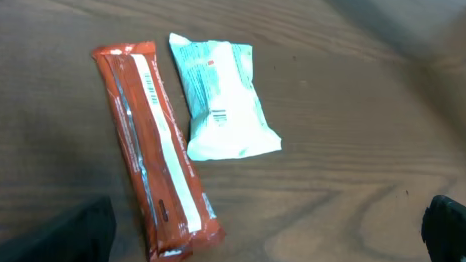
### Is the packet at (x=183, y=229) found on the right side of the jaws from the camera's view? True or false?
False.

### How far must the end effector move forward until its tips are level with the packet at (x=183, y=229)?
I'd say 8.0 cm.

